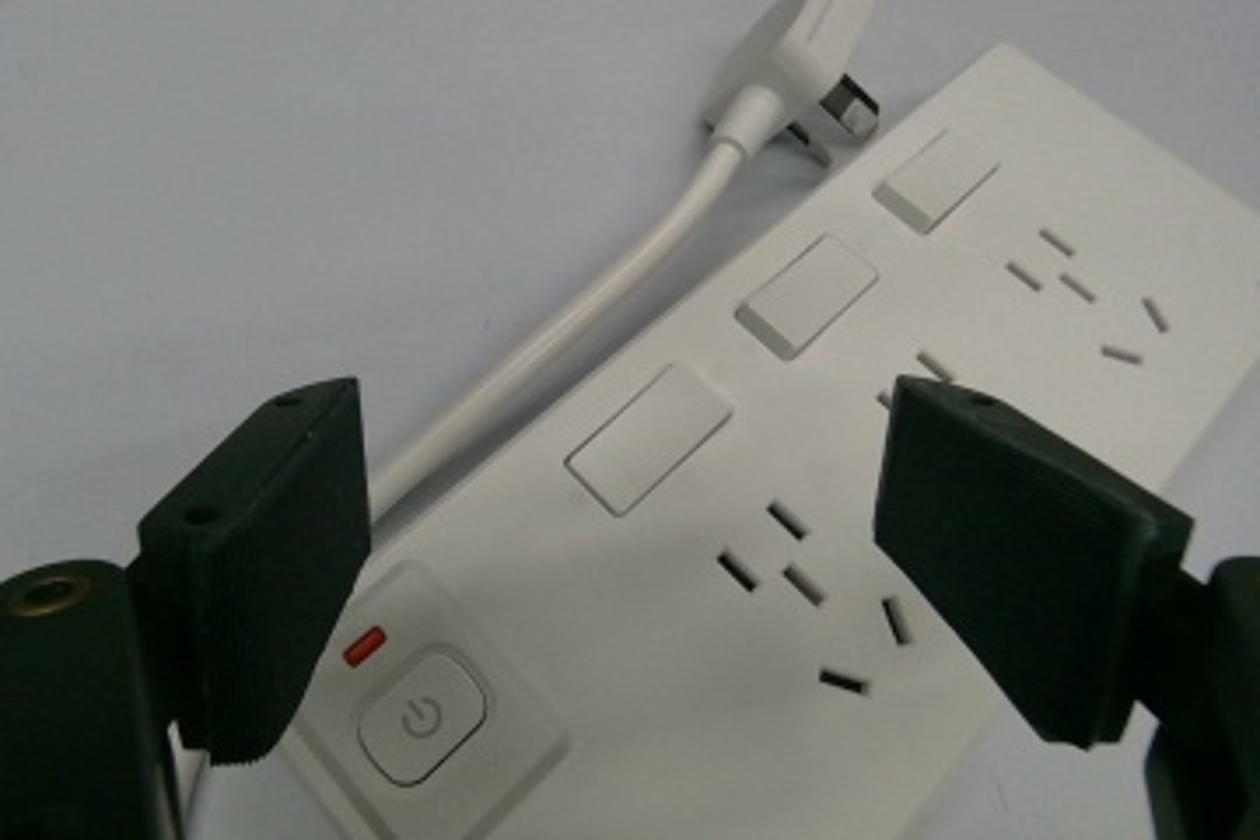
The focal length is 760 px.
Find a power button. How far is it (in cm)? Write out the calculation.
Location: (421, 719)
Endpoints: (375, 763), (466, 672)
Size in pixels = √((466 - 375)² + (763 - 672)²) = 129 px
Real size ≈ 1.8 cm
Distance = focal length · real size / size in pixels = 760 · 1.8 / 129 = 10.6 cm
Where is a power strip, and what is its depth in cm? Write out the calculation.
Location: (642, 656)
Endpoints: (648, 334), (978, 724)
Size in pixels = √((978 - 648)² + (724 - 334)²) = 511 px
Real size ≈ 8.3 cm
Distance = focal length · real size / size in pixels = 760 · 8.3 / 511 = 12.3 cm
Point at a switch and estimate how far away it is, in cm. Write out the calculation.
Location: (925, 187)
Endpoints: (914, 156), (957, 202)
Size in pixels = √((957 - 914)² + (202 - 156)²) = 63 px
Real size ≈ 1.3 cm
Distance = focal length · real size / size in pixels = 760 · 1.3 / 63 = 15.7 cm
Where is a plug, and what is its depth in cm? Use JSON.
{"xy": [782, 78], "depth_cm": 16.3}
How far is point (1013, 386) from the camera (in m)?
0.140
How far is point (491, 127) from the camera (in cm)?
18.9
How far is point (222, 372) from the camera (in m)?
0.160
